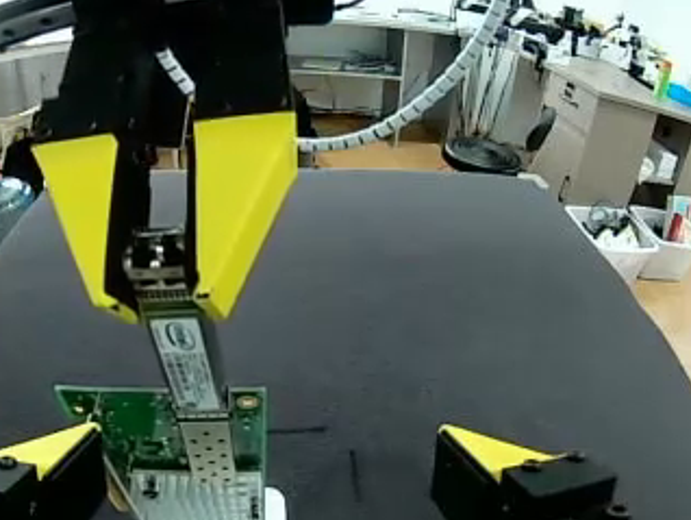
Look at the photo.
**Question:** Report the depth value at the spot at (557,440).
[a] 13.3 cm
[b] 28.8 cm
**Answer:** b

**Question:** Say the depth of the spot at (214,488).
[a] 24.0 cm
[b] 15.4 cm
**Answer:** b

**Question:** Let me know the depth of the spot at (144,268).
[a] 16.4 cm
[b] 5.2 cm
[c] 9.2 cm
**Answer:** c

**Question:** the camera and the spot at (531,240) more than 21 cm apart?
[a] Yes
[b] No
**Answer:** a

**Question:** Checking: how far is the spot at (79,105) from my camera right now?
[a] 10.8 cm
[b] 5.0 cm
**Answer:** a

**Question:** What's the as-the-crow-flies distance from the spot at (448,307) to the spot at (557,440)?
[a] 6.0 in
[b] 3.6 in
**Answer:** a

